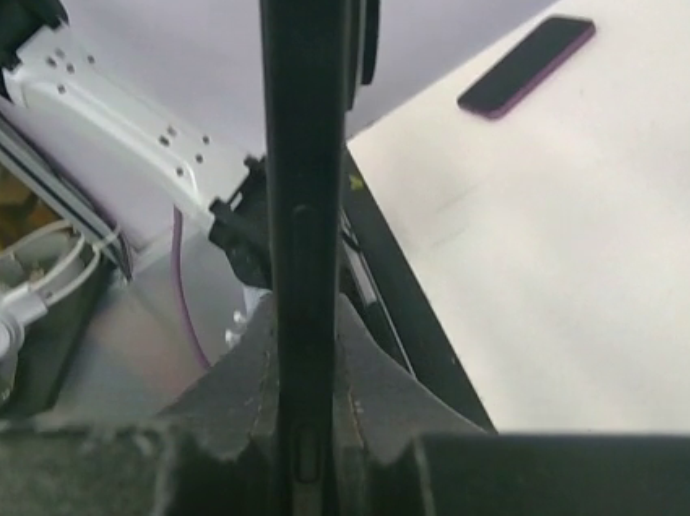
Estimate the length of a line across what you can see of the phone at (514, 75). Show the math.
Actual span ~ 15.0 cm
Opposite edges: (474, 112), (579, 18)
Span in the image = sqrt((579 - 474)**2 + (112 - 18)**2) = 141 px
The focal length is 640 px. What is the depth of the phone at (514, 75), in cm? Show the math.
Distance = focal length * actual span / span in the image = 640 * 15.0 / 141 = 68.1 cm
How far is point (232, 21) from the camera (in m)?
0.744
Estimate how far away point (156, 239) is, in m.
0.868
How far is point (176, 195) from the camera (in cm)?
49.4
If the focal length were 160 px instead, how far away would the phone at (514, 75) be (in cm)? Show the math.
Distance = focal length * actual span / span in the image = 160 * 15.0 / 141 = 17.0 cm
